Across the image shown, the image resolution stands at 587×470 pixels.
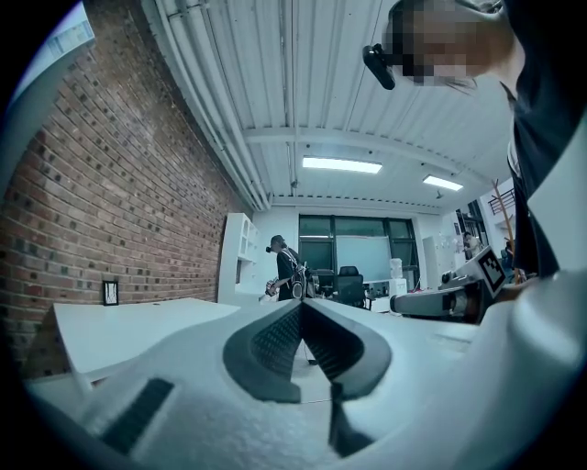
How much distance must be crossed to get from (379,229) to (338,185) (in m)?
1.805

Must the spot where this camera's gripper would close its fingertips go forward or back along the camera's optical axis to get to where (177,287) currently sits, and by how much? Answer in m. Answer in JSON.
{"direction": "forward", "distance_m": 0.926}

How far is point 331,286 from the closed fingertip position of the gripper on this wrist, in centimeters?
342.9

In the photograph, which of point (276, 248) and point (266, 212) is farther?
point (266, 212)

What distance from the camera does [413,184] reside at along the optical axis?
2.561m

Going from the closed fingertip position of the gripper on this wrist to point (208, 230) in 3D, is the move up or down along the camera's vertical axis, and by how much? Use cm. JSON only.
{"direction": "up", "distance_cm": 8.7}

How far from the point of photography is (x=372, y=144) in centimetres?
160.9

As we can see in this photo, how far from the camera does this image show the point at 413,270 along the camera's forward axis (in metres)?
3.272

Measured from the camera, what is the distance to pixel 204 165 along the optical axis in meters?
1.418

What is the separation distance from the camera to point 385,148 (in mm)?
1618

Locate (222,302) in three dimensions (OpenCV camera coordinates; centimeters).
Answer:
(-103.3, 93.8, 163.9)

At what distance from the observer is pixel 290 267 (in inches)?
59.40

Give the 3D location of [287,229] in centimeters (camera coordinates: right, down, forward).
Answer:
(-25.6, -10.3, 321.5)

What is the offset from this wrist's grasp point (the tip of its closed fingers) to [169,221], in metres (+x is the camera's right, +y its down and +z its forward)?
(-1.160, -0.158, 0.866)

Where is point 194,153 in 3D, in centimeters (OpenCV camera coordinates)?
(-114.1, -87.9, 120.0)

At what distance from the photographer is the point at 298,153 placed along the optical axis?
2.116m

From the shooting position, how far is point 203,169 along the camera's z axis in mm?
1397

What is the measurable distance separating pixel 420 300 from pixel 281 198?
343.7 centimetres

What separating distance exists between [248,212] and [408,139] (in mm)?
3391

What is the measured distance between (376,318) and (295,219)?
128.87 inches

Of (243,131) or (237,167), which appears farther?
(237,167)

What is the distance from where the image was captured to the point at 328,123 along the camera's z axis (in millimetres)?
1581

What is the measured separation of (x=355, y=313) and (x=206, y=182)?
6.486 ft

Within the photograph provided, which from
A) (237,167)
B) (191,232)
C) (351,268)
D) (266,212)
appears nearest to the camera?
(191,232)

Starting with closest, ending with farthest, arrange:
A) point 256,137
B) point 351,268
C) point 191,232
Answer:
point 191,232, point 256,137, point 351,268

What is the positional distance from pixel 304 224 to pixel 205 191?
97.26 inches

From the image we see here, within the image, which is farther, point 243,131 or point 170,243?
point 243,131
